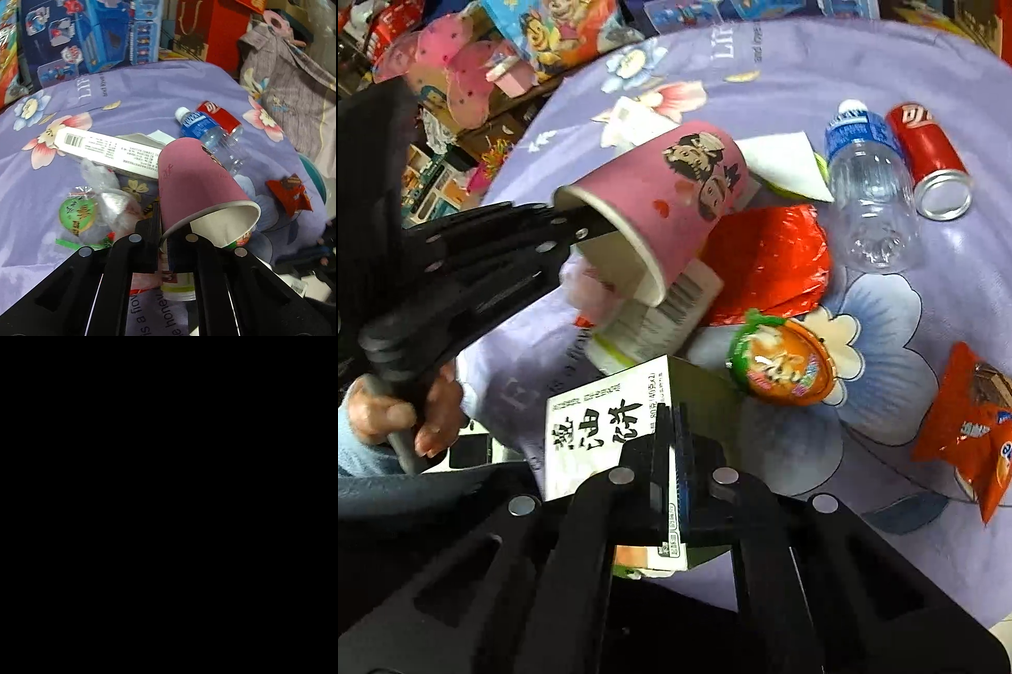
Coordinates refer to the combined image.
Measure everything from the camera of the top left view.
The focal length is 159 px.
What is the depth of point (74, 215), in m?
0.150
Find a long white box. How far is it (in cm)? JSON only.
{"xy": [109, 150], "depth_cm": 17.2}
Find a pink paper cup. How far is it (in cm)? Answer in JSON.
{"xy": [191, 176], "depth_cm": 9.8}
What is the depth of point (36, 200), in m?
0.196
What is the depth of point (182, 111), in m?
0.297
